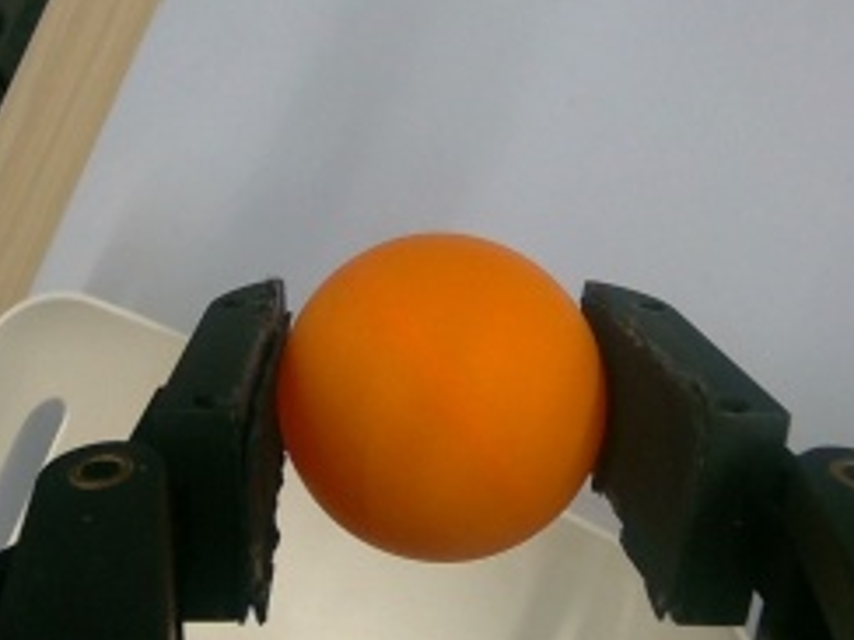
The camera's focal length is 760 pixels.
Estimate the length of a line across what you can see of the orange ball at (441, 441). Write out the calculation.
Actual size ≈ 3.9 cm
Opposite edges: (441, 236), (441, 557)
Size in the image = 557 − 236 = 321 px
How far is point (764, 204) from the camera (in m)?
0.333
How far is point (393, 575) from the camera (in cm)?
34.6
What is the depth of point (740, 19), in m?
0.350
